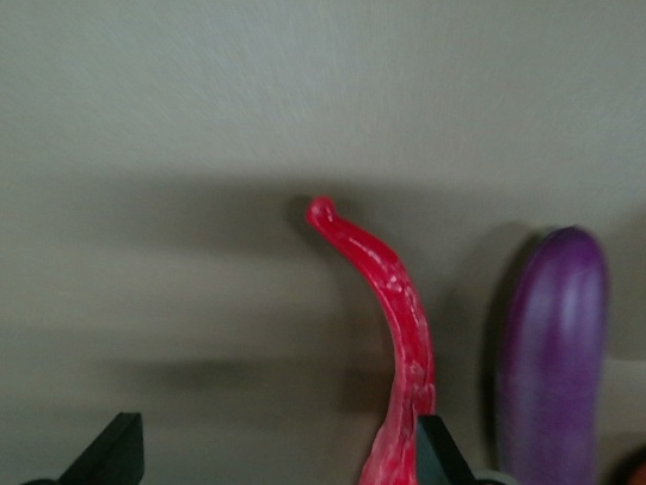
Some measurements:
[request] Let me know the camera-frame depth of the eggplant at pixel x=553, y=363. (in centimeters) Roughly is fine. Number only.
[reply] 18
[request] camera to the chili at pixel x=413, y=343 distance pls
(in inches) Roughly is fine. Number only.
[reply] 7
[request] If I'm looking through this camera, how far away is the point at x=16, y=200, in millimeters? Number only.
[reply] 180
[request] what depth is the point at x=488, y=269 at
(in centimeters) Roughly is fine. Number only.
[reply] 21
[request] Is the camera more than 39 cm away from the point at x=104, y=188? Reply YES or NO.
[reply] NO.
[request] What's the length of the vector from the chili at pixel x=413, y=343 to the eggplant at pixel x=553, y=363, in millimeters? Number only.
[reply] 55
